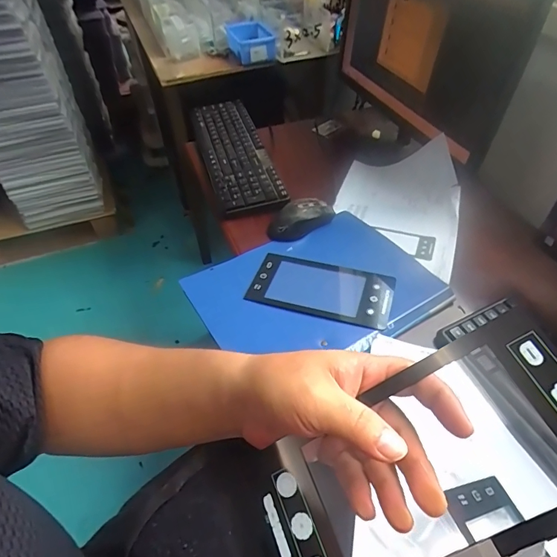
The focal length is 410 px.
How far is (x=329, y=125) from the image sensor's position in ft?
2.986

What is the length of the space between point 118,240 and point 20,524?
56.55 inches

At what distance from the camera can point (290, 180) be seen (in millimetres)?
927

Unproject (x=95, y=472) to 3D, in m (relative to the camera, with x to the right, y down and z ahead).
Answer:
(-0.261, 0.278, 0.590)

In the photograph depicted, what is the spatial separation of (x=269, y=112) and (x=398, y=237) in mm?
772

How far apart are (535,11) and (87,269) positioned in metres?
1.501

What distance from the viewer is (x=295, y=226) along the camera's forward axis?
65.0 cm

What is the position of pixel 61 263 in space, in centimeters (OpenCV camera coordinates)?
(-80.9, -5.5, 154.0)

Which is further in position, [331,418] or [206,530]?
[206,530]

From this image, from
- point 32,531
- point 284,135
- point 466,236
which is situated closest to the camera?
point 32,531

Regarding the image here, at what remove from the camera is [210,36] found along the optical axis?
1003 mm

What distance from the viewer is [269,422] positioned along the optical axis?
0.841 feet

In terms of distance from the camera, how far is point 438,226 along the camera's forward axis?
2.126ft

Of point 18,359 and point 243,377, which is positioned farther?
point 18,359

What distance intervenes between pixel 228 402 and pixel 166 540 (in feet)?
0.944

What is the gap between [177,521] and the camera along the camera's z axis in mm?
474

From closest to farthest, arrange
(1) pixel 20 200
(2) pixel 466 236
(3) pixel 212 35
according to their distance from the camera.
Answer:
(2) pixel 466 236, (3) pixel 212 35, (1) pixel 20 200

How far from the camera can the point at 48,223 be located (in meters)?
1.493

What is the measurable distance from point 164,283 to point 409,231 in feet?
3.342

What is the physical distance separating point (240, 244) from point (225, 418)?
43.0 cm

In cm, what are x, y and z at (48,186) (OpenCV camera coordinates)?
(-79.4, -31.8, 142.4)

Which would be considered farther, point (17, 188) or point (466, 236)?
point (17, 188)

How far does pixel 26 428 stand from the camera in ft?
0.957
